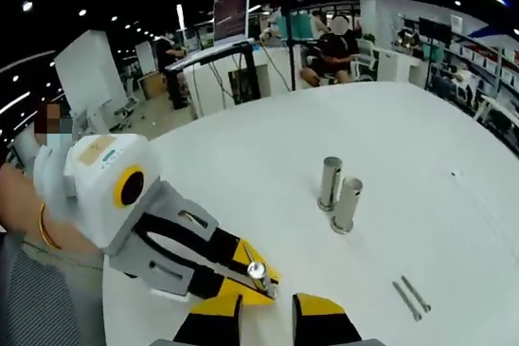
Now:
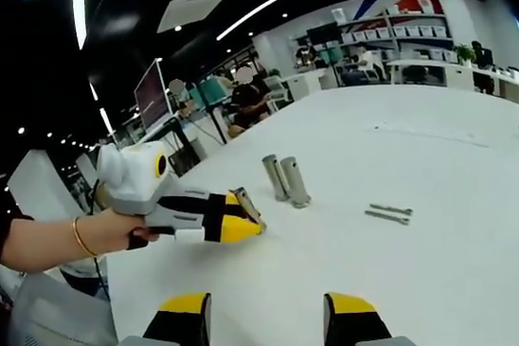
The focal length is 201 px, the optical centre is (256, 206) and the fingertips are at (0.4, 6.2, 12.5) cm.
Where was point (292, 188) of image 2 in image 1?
[340, 205]
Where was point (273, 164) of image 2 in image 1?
[334, 171]
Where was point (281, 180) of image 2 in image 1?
[334, 190]
